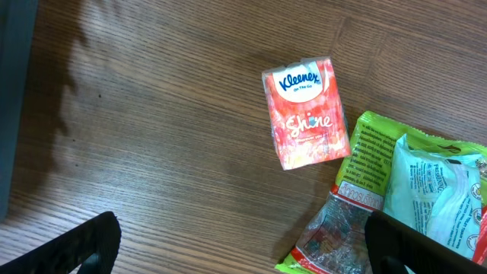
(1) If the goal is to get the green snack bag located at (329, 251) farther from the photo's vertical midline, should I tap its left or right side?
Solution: left
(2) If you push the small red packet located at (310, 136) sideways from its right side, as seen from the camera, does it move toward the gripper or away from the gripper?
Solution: toward the gripper
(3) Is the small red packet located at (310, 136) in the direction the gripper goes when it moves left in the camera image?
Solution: no
